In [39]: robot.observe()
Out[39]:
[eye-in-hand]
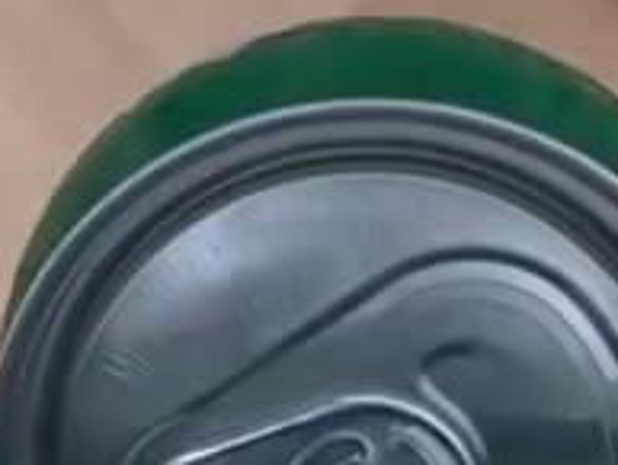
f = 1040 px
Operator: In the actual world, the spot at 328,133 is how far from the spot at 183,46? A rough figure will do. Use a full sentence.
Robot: In the real scene, the spot at 328,133 and the spot at 183,46 are separated by 26 centimetres, point to point.
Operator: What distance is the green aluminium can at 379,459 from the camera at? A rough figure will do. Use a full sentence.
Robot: The estimated depth of the green aluminium can at 379,459 from the camera is 8 centimetres.
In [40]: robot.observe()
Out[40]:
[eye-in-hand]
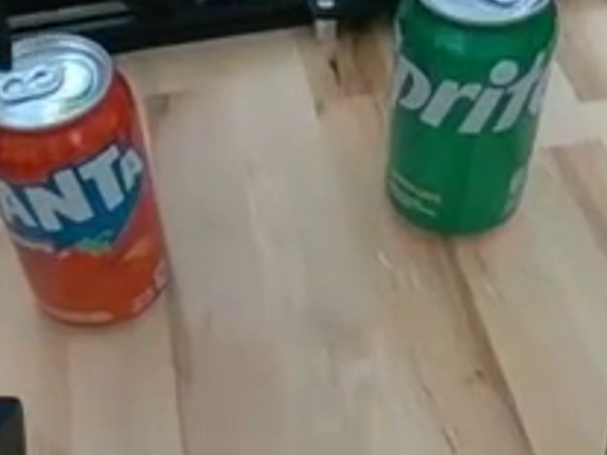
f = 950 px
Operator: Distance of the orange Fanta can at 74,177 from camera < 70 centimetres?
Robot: Yes
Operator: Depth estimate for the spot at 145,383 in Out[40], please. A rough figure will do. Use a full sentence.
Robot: The spot at 145,383 in Out[40] sits 41 centimetres from the camera.
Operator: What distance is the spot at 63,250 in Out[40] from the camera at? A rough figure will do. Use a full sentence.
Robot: The z-distance from the camera to the spot at 63,250 in Out[40] is 39 centimetres.
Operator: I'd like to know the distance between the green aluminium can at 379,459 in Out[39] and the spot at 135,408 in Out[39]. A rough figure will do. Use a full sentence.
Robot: The straight-line distance between the green aluminium can at 379,459 in Out[39] and the spot at 135,408 in Out[39] is 2 centimetres.
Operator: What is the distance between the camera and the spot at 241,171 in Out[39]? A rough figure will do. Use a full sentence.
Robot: Along the camera's viewing axis, the spot at 241,171 in Out[39] is 8 centimetres out.
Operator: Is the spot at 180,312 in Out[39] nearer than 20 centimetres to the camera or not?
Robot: Yes
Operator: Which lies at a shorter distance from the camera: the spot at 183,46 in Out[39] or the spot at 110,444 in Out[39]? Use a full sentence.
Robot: Of the spot at 183,46 in Out[39] and the spot at 110,444 in Out[39], the lower depth value goes to the spot at 110,444 in Out[39].
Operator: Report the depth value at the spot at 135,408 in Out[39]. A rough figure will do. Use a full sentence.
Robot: Along the camera's viewing axis, the spot at 135,408 in Out[39] is 8 centimetres out.
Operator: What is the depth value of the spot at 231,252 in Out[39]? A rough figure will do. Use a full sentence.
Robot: The image puts the spot at 231,252 in Out[39] at a depth of 8 centimetres.
